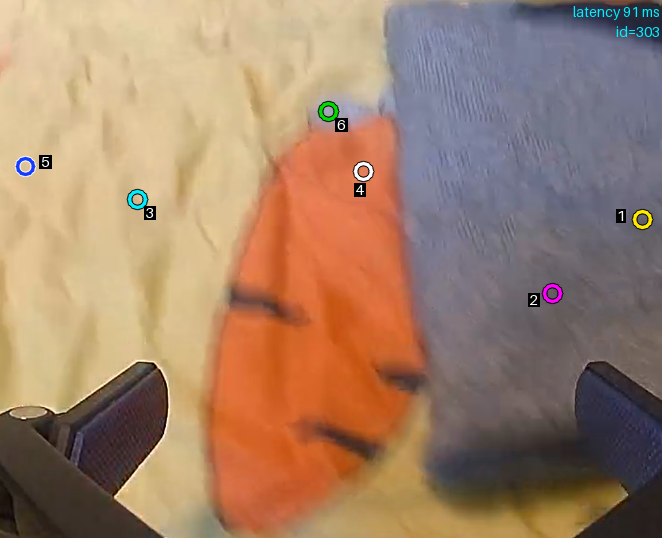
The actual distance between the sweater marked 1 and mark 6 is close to 15.7 cm.
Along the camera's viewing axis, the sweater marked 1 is 21.2 cm out.
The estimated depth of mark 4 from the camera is 28.2 cm.
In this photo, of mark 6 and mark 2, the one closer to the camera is mark 2.
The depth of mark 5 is 28.7 cm.
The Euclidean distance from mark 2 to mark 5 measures 22.6 cm.
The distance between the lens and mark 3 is 27.2 cm.
